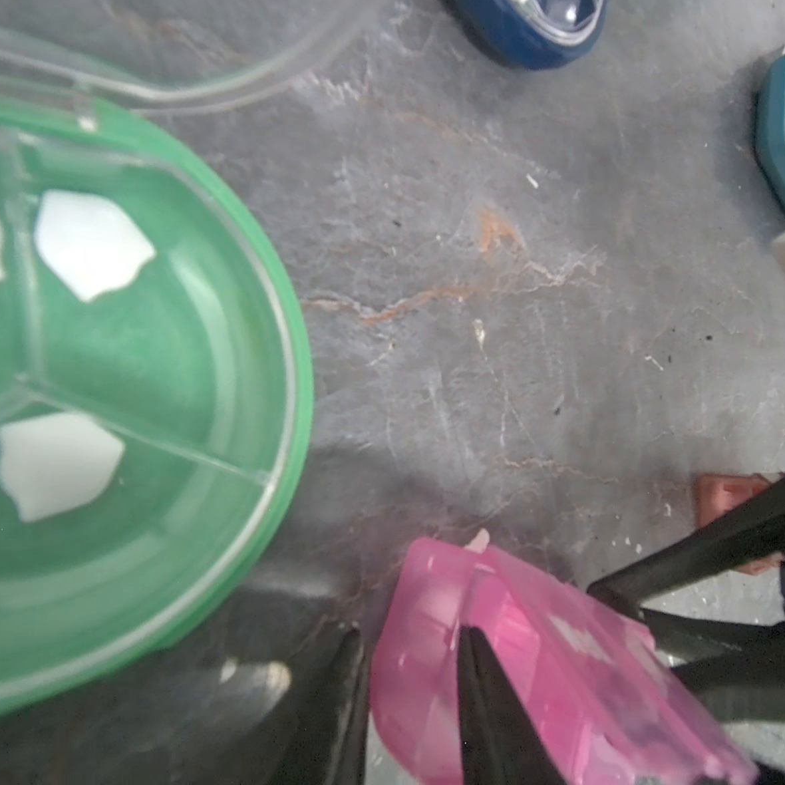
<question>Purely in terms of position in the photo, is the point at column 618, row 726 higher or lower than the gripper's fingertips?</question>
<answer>lower</answer>
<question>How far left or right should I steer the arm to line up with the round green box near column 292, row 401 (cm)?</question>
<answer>left 2.0</answer>
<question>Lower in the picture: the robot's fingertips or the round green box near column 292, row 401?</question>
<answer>the robot's fingertips</answer>
